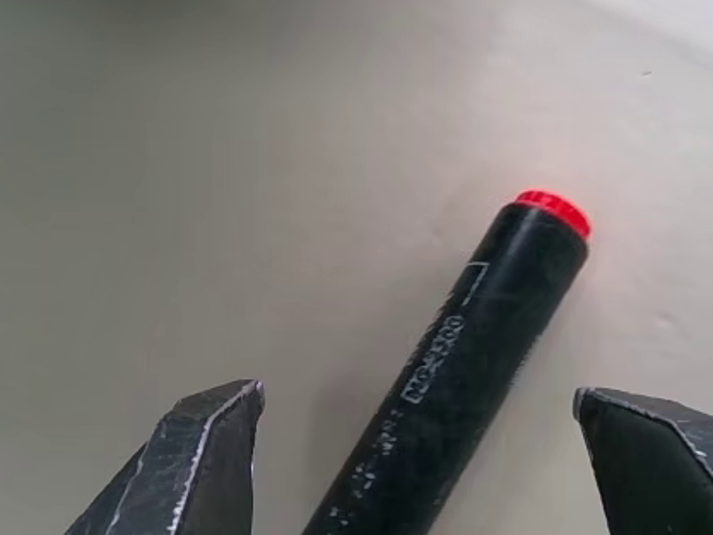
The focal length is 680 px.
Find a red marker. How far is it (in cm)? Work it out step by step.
Position in the image: (430, 419)
Edges: (371, 420), (460, 474)
Size in pixels = sqrt((460 - 371)^2 + (474 - 420)^2) = 104 px
Real size: about 1.8 cm
Depth = focal length * real size / size in pixels = 680 * 1.8 / 104 = 11.8 cm
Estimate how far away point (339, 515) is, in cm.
11.4
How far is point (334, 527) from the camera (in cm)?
11.3
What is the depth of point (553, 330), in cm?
13.7
